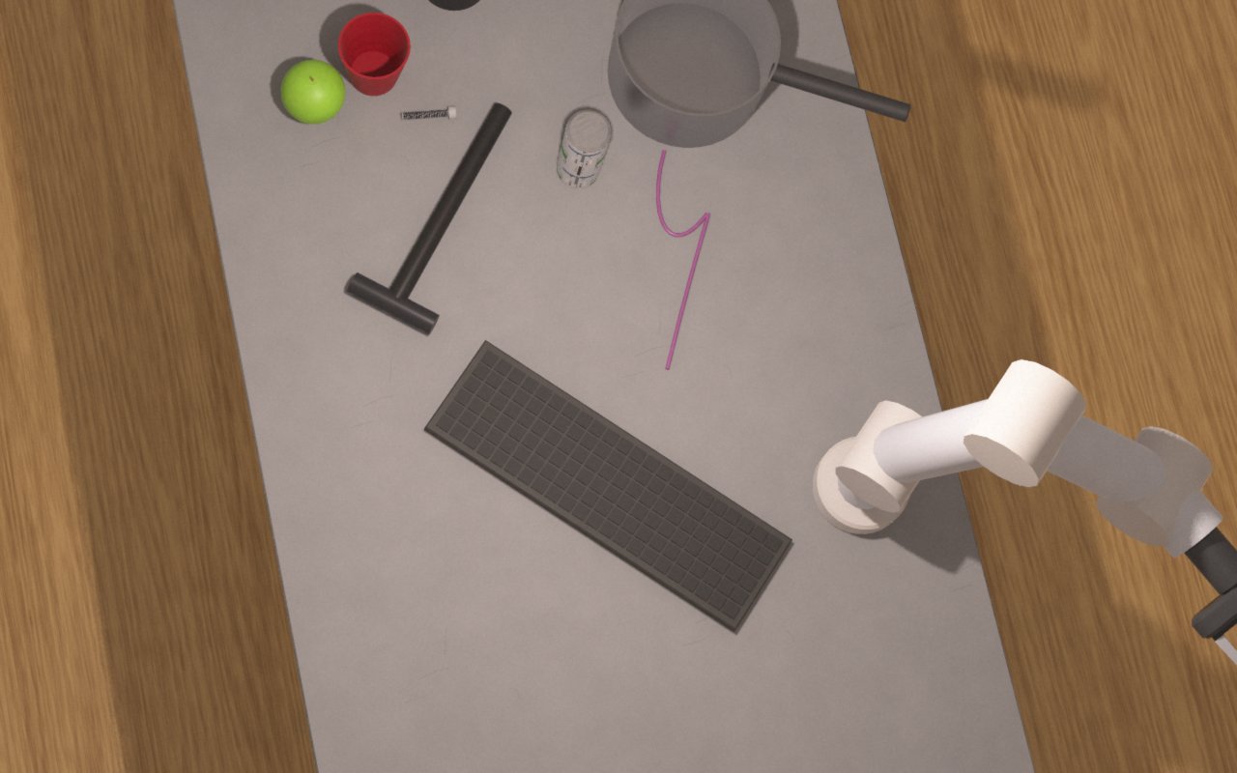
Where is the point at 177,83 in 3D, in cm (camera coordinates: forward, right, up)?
(366.6, -67.3, 46.2)

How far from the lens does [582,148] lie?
110.38 inches

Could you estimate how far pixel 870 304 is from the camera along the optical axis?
2.935m

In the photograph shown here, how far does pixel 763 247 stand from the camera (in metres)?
2.938

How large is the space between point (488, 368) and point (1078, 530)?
1.194 m

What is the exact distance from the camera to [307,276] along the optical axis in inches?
112.75

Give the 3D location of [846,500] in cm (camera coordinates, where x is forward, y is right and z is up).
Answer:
(282.8, 26.8, -13.4)

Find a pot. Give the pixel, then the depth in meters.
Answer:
(708,70), 2.986 meters

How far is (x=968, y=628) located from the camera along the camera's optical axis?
9.332ft

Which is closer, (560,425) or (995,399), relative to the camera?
(995,399)

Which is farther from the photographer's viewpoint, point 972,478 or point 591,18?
point 972,478

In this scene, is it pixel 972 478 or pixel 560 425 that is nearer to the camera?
pixel 560 425

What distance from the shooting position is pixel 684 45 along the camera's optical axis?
2991mm

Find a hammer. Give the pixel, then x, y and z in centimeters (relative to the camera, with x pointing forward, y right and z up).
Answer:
(432, 233), at (286.9, -22.2, 18.3)

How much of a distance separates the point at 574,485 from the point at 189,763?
0.913 metres

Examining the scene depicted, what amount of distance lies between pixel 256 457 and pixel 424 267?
2.529 feet

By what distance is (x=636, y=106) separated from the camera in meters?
2.900

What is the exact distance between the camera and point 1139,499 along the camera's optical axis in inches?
97.72

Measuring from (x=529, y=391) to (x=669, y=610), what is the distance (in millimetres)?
305
